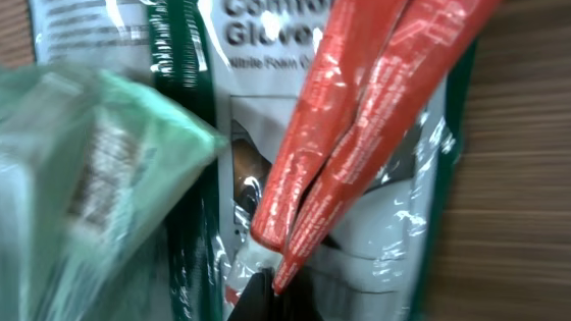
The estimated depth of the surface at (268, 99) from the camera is ten centimetres.
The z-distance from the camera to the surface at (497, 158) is eight centimetres.
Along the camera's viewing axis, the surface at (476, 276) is nine centimetres out.
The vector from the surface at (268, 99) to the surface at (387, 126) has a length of four centimetres.
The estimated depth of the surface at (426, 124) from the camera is nine centimetres.
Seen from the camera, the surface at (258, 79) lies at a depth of ten centimetres.
